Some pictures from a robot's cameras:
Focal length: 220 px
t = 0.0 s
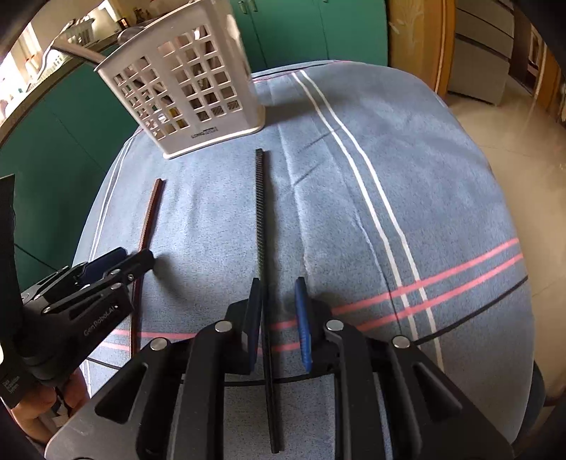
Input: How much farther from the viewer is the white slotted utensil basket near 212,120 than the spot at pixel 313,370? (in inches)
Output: 5.6 inches.
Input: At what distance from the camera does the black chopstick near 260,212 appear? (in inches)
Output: 6.8 inches.
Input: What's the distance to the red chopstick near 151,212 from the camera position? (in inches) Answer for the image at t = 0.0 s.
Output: 7.9 inches.
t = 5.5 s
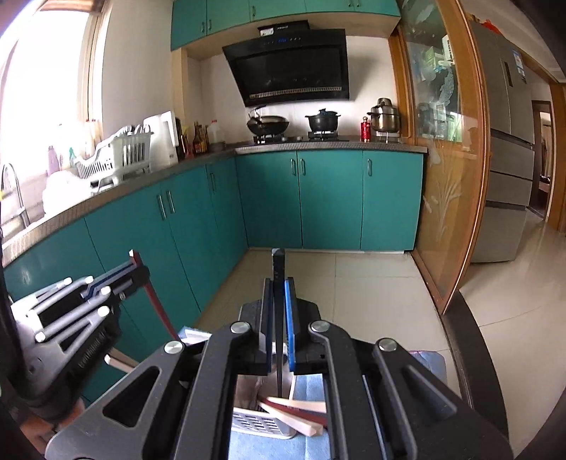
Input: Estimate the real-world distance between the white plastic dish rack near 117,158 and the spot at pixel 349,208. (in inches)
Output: 53.2 inches.
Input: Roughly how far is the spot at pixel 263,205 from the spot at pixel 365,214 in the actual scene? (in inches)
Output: 28.4 inches.
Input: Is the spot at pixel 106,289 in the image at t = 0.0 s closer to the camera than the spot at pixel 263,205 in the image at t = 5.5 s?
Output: Yes.
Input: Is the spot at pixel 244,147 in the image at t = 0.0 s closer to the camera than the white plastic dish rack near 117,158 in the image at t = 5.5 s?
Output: Yes.
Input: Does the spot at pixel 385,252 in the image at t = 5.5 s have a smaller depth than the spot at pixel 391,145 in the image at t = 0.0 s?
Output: No.
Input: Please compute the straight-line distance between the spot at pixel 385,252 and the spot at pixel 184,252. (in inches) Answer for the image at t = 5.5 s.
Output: 54.0 inches.
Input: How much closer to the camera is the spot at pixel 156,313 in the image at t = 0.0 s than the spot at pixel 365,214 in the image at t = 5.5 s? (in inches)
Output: 49.6 inches.
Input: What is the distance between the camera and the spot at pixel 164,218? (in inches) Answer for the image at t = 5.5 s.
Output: 32.4 inches.
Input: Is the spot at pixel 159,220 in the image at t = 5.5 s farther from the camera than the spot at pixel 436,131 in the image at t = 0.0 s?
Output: Yes.
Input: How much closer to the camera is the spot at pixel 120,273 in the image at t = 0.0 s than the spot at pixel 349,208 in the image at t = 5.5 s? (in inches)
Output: 51.1 inches.
